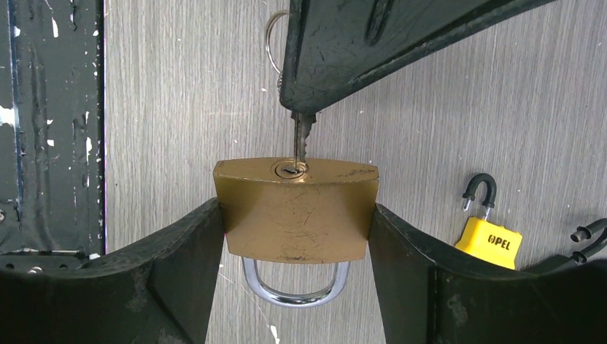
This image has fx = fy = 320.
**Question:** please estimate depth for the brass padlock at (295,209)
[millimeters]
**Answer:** The depth is 129 mm.

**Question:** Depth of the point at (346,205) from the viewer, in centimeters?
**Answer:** Maybe 12.9 cm.

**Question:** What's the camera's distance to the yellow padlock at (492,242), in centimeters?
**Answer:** Depth: 28.0 cm.

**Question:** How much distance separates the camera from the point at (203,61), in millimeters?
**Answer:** Its depth is about 259 mm.

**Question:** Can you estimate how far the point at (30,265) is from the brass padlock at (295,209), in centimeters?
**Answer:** My estimate is 26.2 cm.

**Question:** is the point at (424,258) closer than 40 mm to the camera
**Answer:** no

